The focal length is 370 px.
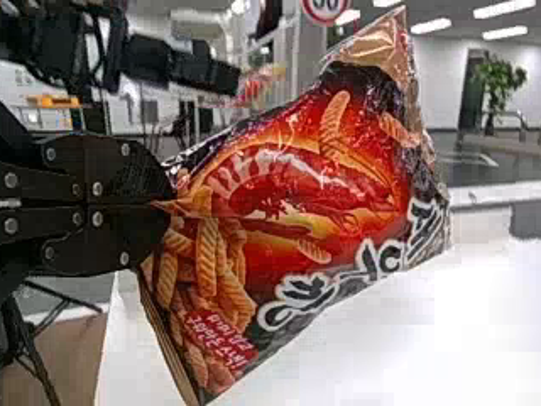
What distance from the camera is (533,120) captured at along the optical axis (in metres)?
8.099

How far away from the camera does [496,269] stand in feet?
1.548

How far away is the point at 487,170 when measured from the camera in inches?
196.96

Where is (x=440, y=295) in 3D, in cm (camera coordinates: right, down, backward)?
(19.5, 10.6, -41.4)

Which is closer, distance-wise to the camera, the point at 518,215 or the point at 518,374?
the point at 518,374

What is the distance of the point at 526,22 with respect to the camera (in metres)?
7.163

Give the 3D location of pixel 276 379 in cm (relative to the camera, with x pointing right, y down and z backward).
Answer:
(0.5, 14.4, -29.9)

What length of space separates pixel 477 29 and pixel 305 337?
9.179m

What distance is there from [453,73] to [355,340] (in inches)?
353.26

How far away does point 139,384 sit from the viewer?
29.6 centimetres

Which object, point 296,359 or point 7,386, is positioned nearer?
point 296,359

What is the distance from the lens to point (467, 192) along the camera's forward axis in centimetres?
383.9

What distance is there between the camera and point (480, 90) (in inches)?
306.88

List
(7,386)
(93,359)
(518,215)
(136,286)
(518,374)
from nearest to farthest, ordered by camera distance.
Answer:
(518,374) < (136,286) < (7,386) < (93,359) < (518,215)

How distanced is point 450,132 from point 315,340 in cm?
901.8

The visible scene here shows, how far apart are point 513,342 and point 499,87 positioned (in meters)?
8.847

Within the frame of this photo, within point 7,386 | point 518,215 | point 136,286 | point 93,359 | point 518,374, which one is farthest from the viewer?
point 518,215

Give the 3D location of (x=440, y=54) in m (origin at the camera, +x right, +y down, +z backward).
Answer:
(3.658, -3.190, -7.708)

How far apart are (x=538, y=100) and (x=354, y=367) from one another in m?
10.036

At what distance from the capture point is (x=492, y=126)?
25.438ft

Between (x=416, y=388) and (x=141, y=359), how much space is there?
23.3cm

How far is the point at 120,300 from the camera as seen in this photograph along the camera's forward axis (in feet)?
1.360
